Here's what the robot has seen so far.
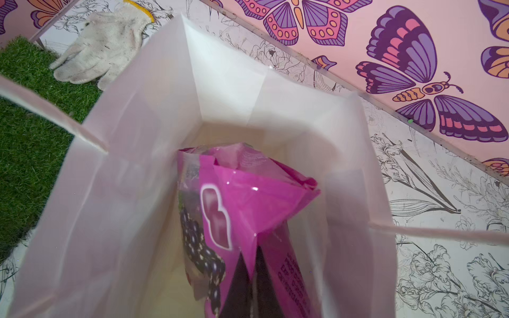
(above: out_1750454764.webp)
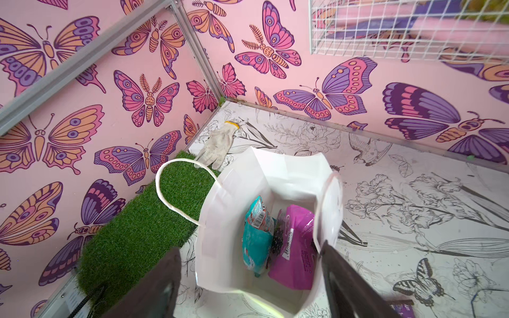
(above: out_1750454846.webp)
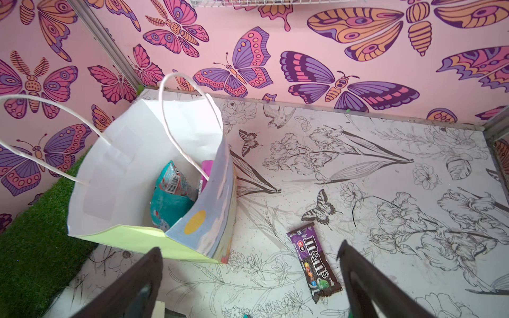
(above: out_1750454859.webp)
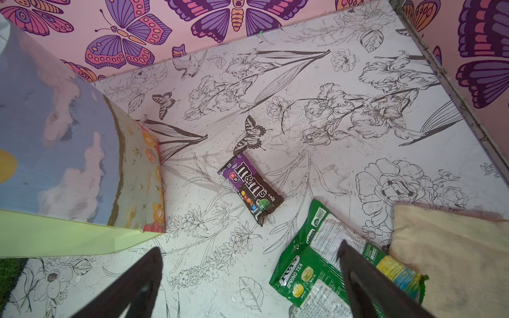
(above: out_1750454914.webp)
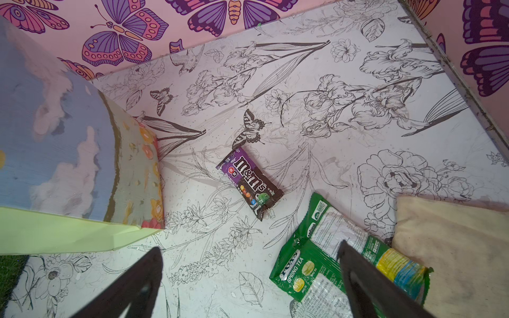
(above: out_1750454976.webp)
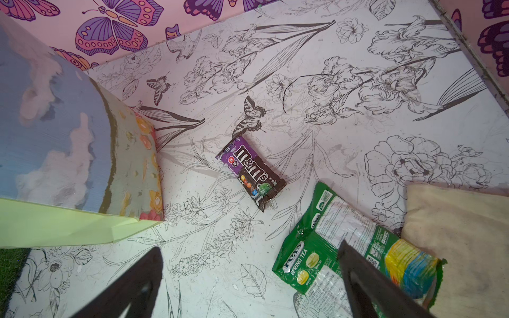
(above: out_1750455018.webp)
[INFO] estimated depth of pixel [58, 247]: 14.5 in
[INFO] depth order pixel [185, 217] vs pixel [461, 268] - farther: pixel [185, 217]
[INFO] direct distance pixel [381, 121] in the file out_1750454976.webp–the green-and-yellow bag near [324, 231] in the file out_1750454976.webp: 8.2 in
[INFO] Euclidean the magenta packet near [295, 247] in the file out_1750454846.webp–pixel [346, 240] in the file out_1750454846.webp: 7.2 in
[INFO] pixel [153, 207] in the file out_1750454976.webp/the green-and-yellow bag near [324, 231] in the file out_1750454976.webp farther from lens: pixel [153, 207] in the file out_1750454976.webp
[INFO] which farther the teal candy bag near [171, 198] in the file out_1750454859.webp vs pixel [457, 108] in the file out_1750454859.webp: pixel [457, 108] in the file out_1750454859.webp
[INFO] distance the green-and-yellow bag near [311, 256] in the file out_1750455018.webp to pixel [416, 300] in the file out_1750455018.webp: 4.1 in
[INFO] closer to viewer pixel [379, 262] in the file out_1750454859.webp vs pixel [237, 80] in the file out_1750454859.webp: pixel [379, 262] in the file out_1750454859.webp
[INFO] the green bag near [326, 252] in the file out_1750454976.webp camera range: 9.2 in
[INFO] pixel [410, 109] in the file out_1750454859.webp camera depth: 20.3 in
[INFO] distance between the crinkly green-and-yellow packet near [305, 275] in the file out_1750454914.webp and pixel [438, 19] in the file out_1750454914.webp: 21.5 in
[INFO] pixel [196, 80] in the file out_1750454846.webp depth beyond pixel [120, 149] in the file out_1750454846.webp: 6.1 in
